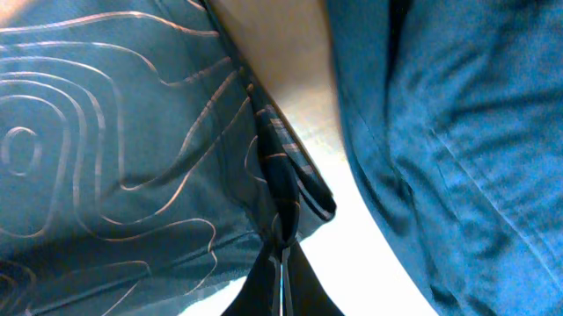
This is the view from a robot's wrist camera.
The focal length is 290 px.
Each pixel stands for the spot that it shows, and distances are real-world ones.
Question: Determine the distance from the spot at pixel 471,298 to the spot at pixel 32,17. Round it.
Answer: They're about 11 in apart.

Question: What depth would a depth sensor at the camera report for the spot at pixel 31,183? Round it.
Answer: About 7 in.

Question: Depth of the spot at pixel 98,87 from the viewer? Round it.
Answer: Maybe 6 in.

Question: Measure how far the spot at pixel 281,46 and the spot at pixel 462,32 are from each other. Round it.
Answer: Around 3 in, point to point.

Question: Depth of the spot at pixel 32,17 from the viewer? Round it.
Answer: Estimated at 6 in.

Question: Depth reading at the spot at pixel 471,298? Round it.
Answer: 6 in.

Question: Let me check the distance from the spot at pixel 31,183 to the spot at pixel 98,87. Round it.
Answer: Roughly 3 in.

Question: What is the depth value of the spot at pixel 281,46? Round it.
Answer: Somewhere near 6 in.

